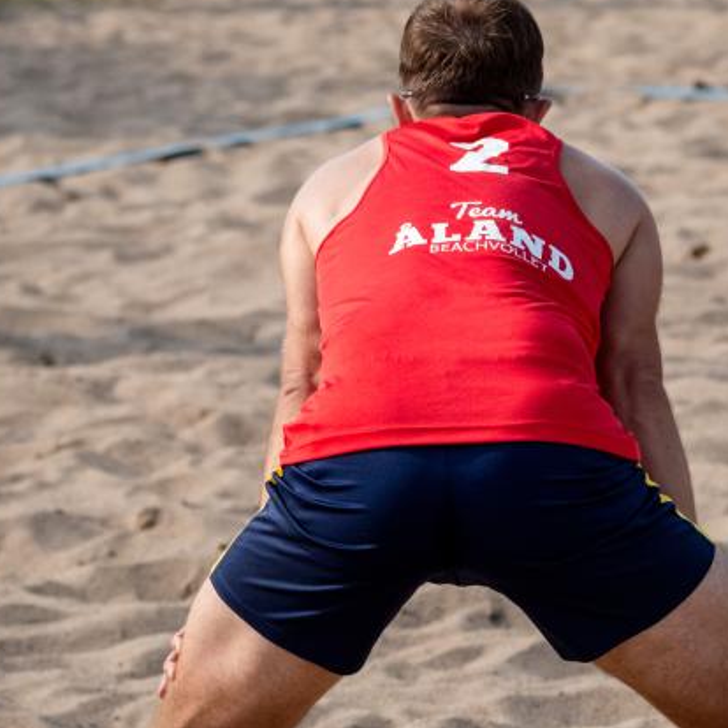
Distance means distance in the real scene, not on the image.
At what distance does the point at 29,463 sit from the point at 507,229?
414 centimetres

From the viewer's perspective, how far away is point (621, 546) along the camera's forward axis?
448 centimetres

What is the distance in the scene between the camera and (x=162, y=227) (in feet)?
41.0

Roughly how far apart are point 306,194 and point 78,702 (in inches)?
71.7

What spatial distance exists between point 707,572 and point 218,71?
13.1m

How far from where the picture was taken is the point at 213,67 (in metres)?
17.7

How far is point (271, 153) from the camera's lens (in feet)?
46.6

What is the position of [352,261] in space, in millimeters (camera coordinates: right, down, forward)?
(-13, -119, 4894)

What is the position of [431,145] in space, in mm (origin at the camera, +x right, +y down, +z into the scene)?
(81, -261, 5023)

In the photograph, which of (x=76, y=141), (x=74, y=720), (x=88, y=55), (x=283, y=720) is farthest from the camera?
(x=88, y=55)

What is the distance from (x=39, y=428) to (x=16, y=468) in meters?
0.47

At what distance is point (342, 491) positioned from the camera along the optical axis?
4512 mm

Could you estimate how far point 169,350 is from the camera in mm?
10237

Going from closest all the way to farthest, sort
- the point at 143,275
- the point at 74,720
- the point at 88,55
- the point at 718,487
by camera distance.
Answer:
the point at 74,720 → the point at 718,487 → the point at 143,275 → the point at 88,55

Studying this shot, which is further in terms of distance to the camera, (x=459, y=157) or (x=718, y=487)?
(x=718, y=487)

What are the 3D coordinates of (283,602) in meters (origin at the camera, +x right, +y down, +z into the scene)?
(-0.09, 0.26, 4.55)

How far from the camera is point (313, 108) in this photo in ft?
52.2

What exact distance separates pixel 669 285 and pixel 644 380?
5856 mm

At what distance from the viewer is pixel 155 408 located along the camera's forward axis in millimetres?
9419

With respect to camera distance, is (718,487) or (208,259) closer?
(718,487)

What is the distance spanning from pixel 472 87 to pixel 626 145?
8.95m

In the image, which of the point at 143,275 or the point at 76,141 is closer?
the point at 143,275

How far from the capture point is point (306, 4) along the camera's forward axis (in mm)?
20918
